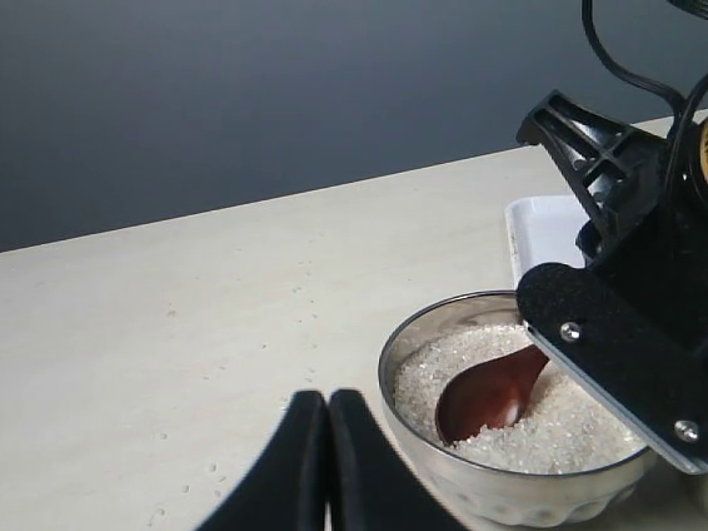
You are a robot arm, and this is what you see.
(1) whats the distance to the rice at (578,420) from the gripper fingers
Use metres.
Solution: 0.265 metres.
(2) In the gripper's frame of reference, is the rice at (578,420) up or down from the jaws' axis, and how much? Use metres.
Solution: Down 0.122 metres.
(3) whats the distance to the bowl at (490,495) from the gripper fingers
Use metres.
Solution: 0.192 metres.
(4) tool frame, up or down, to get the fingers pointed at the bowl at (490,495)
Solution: Down.
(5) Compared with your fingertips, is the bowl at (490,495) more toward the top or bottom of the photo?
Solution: Bottom.
